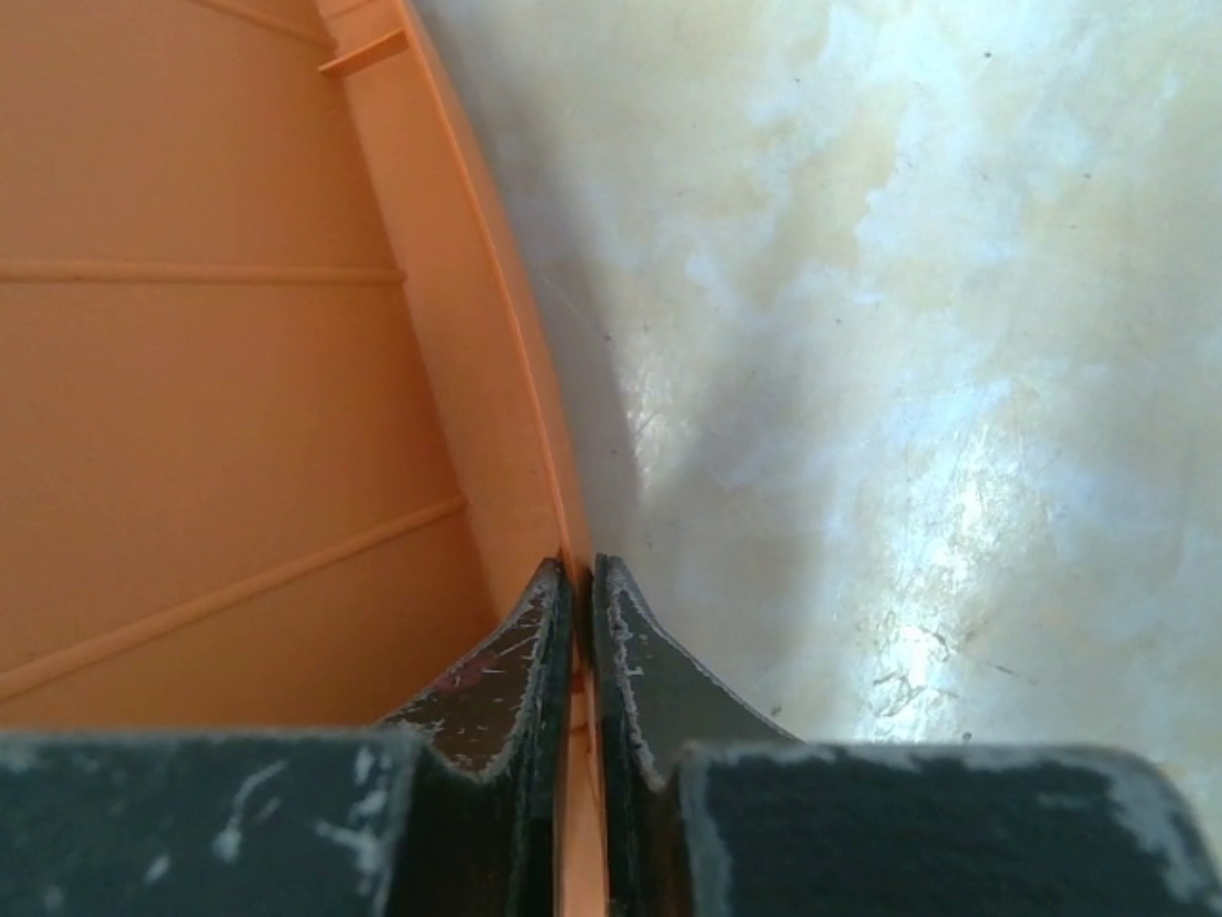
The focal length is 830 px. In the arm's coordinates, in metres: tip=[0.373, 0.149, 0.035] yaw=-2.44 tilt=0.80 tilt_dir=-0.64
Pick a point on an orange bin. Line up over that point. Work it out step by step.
Orange bin: pixel (188, 495)
Going straight down, the gripper lands at: (608, 557)
Error right in the image ≈ -0.052 m
Error up in the image ≈ 0.018 m
Image right, in the arm's axes = (cos(yaw), sin(yaw)) = (cos(-2.44), sin(-2.44)) = (-0.764, -0.645)
Image up, in the arm's axes = (-sin(yaw), cos(yaw)) = (0.645, -0.764)
Move = error right × image right + error up × image up = -0.052 × (-0.764, -0.645) + 0.018 × (0.645, -0.764) = (0.051, 0.020) m
Target = tip + move = (0.373, 0.149) + (0.051, 0.020) = (0.424, 0.169) m
Length of the move = √(0.051² + 0.020²) = 0.055 m
Lined up to begin with (within 0.02 m)? 0.055 ≥ 0.02, so no
